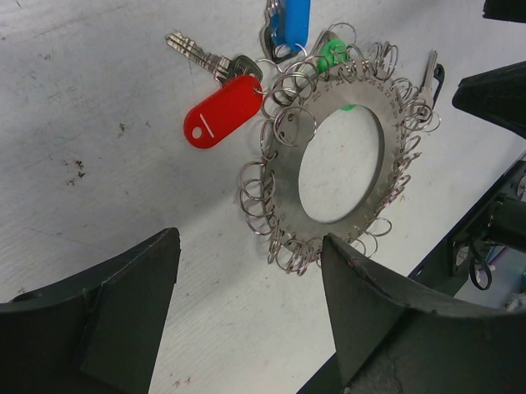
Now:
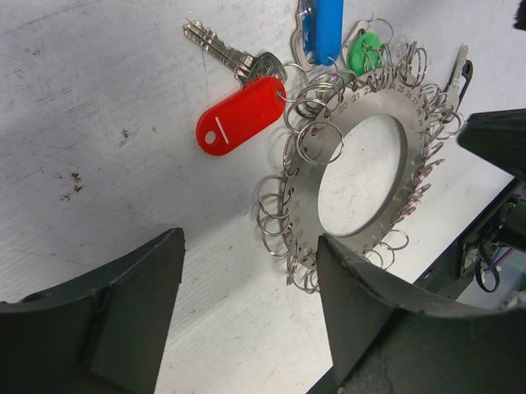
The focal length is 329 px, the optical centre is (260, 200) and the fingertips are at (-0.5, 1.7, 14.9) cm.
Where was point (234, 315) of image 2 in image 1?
[226, 301]
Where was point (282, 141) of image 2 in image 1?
[260, 128]
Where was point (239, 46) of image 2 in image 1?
[220, 52]
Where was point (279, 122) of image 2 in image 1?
[257, 115]
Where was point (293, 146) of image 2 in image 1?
[271, 132]
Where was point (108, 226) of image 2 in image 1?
[108, 209]
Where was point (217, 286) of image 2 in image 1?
[208, 271]
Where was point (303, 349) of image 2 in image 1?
[296, 340]
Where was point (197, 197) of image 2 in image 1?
[187, 185]
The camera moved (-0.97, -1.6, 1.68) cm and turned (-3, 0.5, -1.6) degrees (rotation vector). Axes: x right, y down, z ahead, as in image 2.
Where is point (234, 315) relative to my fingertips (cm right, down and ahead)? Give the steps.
In image 1: (226, 301)
Lens distortion: small
Corrected for the turn = (226, 301) rotated by (3, -0.5, 1.6) degrees = (221, 282)
Shift in y = 282 - 315 = -33 px
Pixels from centre = 282 - 200 = 82 px
Depth = (focal length × move down - pixels from centre × move ahead) / shift = (329 × (-1.6) - 82 × 1.68) / (-33) = (-526.4 - 137.76) / (-33) = -664.16 / (-33) = 20.1 cm
Right of the camera = (x - centre x) × depth / focal length = (234 - 260) × 20.1 / 329 = -1.6 cm
Down from the camera = (y - centre y) × depth / focal length = (315 - 200) × 20.1 / 329 = 7.0 cm
Offset = (right, down, depth) - fingertips = (-1.6, 7.0, 20.1) - (-0.5, 1.7, 14.9) = (-1.1, 5.3, 5.2) cm
Is that point where the fingertips would close? no
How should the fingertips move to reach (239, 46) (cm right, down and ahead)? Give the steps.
In image 1: (220, 52)
Lens distortion: small
Corrected for the turn = (220, 52) rotated by (3, -0.5, 1.6) degrees = (221, 29)
Shift in x = 221 - 239 = -18 px
Pixels from centre = 221 - 260 = -39 px
Depth = (focal length × move right - pixels from centre × move ahead) / shift = (329 × (-0.97) - (-39) × 1.68) / (-18) = (-319.13 - (-65.52)) / (-18) = -253.61 / (-18) = 14.1 cm
Right of the camera = (x - centre x) × depth / focal length = (239 - 260) × 14.1 / 329 = -0.9 cm
Down from the camera = (y - centre y) × depth / focal length = (46 - 200) × 14.1 / 329 = -6.6 cm
Offset = (right, down, depth) - fingertips = (-0.9, -6.6, 14.1) - (-0.5, 1.7, 14.9) = (-0.4, -8.3, -0.8) cm
Is that point where the fingertips would close? no
